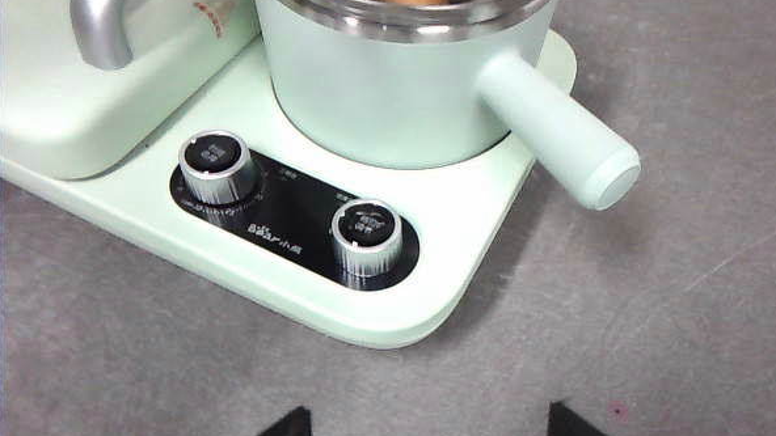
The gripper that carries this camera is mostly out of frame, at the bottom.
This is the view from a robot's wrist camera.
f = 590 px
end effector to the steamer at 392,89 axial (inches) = 7.2
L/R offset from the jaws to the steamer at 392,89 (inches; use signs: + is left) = 0.7
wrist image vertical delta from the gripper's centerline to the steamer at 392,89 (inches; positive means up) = 2.2
